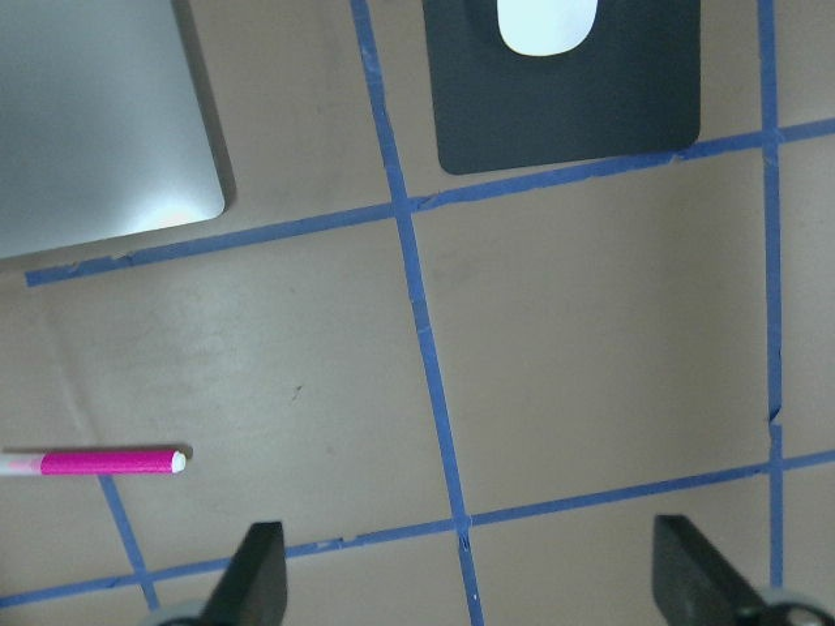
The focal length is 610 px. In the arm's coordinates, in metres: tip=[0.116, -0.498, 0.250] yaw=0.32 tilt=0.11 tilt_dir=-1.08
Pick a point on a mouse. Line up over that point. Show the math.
Mouse: at (548, 22)
Spot straight below the gripper: (431, 317)
Gap right in the image ≈ 0.071 m
Gap up in the image ≈ 0.178 m
Image right, in the arm's axes = (cos(yaw), sin(yaw)) = (cos(0.32), sin(0.32)) = (0.949, 0.315)
Image up, in the arm's axes = (-sin(yaw), cos(yaw)) = (-0.315, 0.949)
Move = gap right × image right + gap up × image up = 0.071 × (0.949, 0.315) + 0.178 × (-0.315, 0.949) = (0.011, 0.191) m
Target = tip + move = (0.116, -0.498) + (0.011, 0.191) = (0.127, -0.307) m
Length of the move = √(0.011² + 0.191²) = 0.191 m
Lined up to begin with (within 0.02 m)? 0.191 ≥ 0.02, so no
